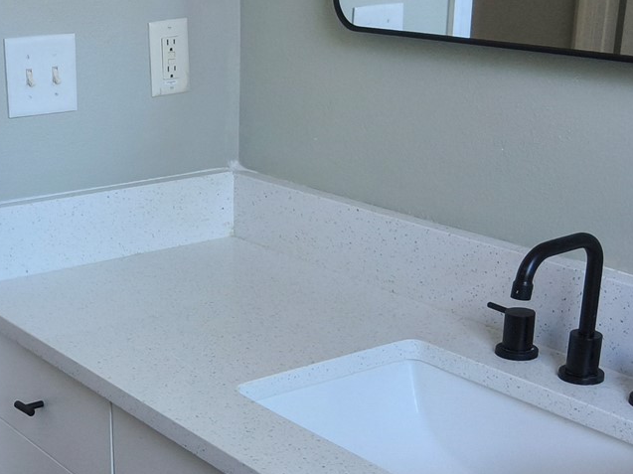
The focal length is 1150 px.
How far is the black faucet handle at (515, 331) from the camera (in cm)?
148.8
